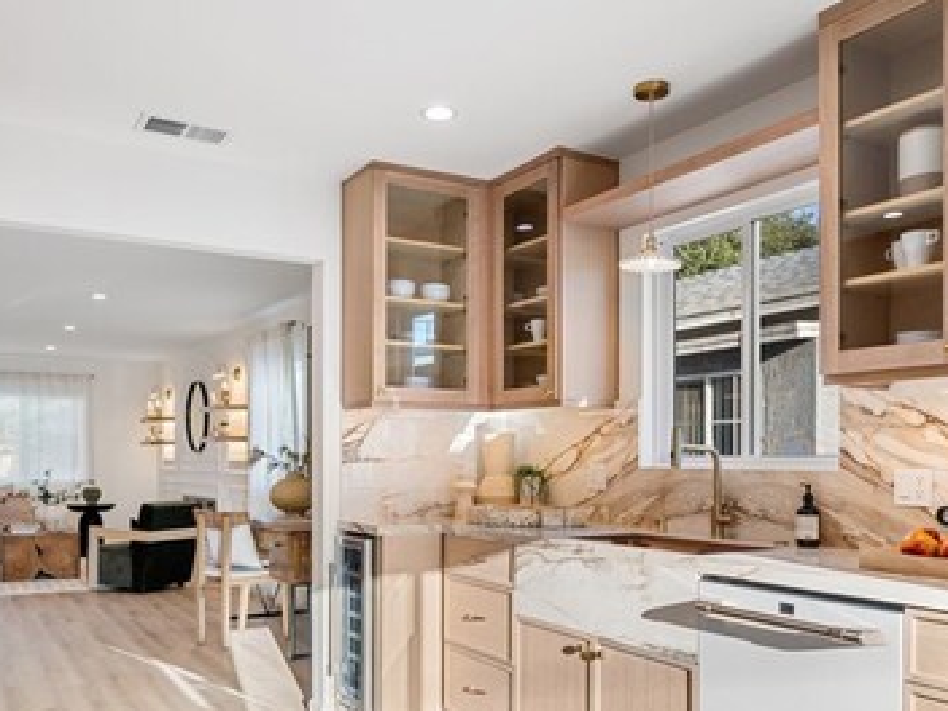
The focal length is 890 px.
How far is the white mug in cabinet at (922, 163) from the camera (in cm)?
236.7
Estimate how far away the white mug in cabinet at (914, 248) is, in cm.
239.2
